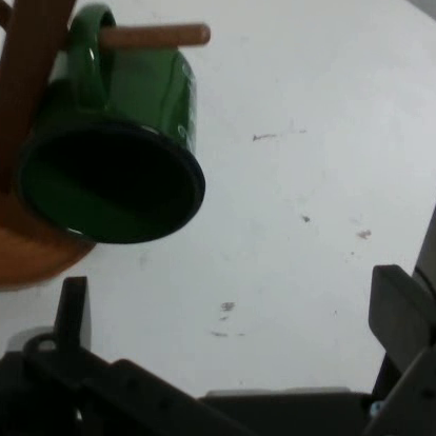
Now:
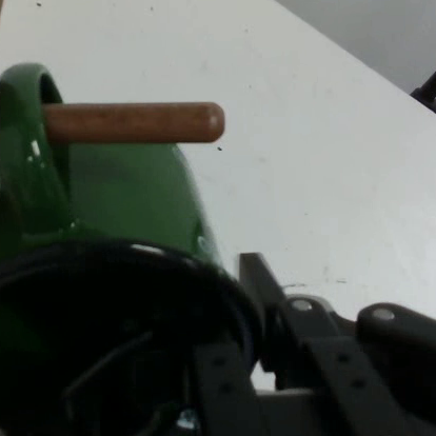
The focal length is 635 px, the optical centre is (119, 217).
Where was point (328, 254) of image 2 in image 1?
[292, 111]
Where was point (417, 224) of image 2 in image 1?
[366, 85]
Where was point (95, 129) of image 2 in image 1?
[135, 41]
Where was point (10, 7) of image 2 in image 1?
out of view
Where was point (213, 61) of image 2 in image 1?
out of view
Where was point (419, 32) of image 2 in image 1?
out of view
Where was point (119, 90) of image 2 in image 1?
out of view
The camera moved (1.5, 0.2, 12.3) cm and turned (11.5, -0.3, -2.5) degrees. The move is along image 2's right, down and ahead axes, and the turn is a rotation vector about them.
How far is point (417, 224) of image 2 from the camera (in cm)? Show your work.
In image 1: (366, 85)
Lens distortion: small
Without the rotation = (366, 85) rotated by (-11.5, 0.3, 2.5) degrees = (368, 225)
Disparity in x = 368 - 417 = -49 px
Pixels from centre = 368 - 119 = 249 px
Depth = (focal length * move right - pixels from centre * move ahead) / disparity = (635 * 1.5 - 249 * 12.3) / (-49) = (952.5 - 3062.7) / (-49) = -2110.2 / (-49) = 43.1 cm
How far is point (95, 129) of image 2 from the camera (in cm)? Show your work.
In image 1: (135, 41)
Lens distortion: small
Without the rotation = (135, 41) rotated by (-11.5, 0.3, 2.5) degrees = (142, 174)
Disparity in x = 142 - 95 = 47 px
Pixels from centre = 142 - 119 = 23 px
Depth = (focal length * move right - pixels from centre * move ahead) / disparity = (635 * 1.5 - 23 * 12.3) / 47 = (952.5 - 282.9) / 47 = 669.6 / 47 = 14.2 cm
